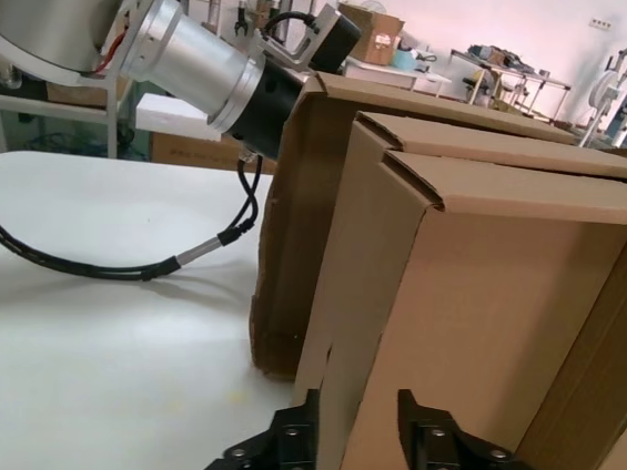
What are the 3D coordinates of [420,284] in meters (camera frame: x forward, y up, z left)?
(0.231, -0.027, -0.057)

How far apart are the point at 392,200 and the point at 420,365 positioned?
12.8 centimetres

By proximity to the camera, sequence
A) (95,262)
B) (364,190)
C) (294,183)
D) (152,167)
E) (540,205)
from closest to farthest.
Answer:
(540,205) → (364,190) → (294,183) → (95,262) → (152,167)

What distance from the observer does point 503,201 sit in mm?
145

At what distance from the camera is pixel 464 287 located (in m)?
0.239

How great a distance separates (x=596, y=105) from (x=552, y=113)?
1.500 feet

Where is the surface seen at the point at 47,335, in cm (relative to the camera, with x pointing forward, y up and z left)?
(36.3, -8.3, 22.0)

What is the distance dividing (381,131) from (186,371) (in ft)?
0.871

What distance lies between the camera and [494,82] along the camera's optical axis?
4228mm

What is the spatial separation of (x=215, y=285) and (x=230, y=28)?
373.1 cm

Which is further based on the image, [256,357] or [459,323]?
[256,357]

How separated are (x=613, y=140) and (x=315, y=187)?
18.837ft

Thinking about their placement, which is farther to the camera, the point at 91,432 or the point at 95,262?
the point at 95,262

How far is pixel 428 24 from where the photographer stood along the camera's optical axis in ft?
13.175

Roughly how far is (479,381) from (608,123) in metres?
5.763

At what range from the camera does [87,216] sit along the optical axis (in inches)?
20.27

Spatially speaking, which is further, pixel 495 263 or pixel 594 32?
pixel 594 32

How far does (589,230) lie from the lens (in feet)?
0.787

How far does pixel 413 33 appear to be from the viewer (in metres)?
4.036

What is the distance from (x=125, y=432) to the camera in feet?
1.007

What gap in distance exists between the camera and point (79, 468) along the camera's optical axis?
0.280 m

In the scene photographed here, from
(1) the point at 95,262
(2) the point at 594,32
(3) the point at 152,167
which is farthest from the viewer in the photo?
(2) the point at 594,32

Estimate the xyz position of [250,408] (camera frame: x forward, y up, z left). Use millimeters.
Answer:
(346, -139, 50)
